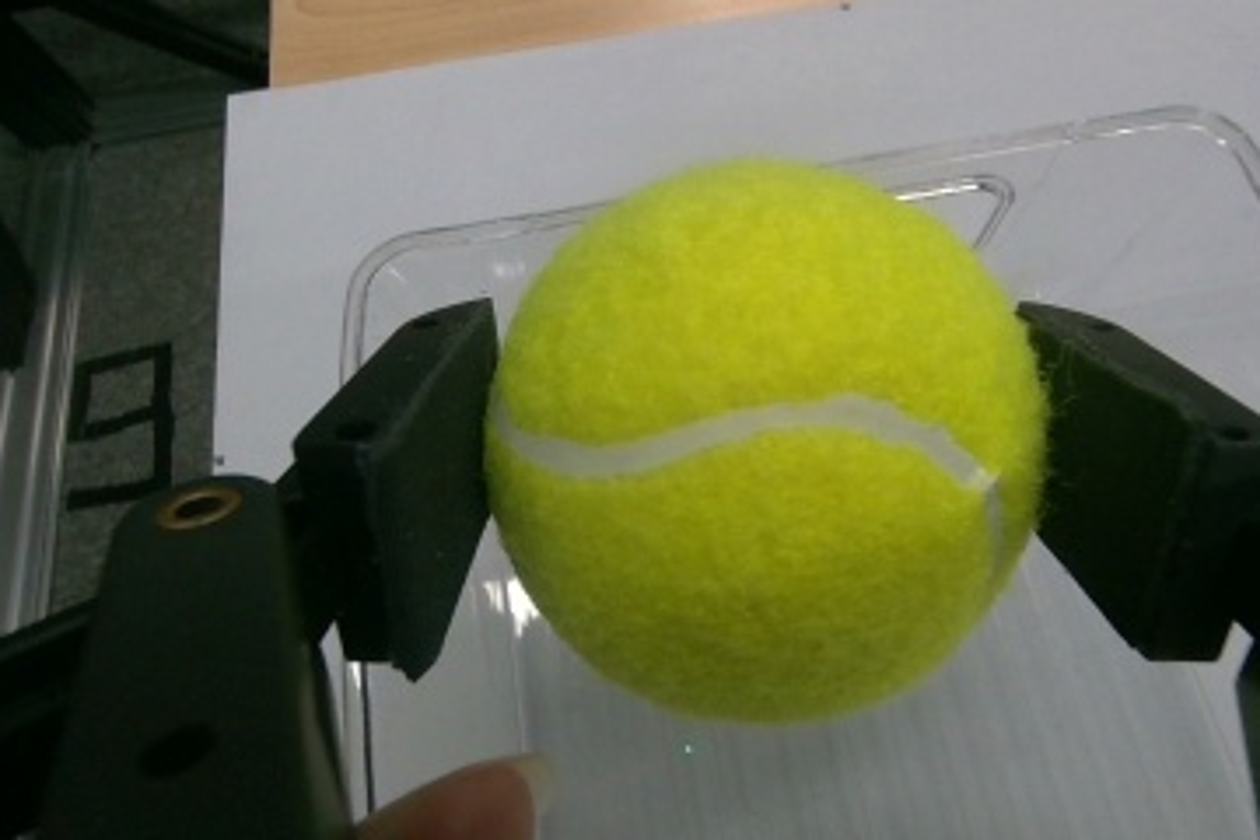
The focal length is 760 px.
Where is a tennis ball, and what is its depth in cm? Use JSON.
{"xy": [768, 407], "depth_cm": 7.8}
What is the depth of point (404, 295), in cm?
13.4
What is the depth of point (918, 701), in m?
0.161
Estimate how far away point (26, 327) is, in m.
0.995
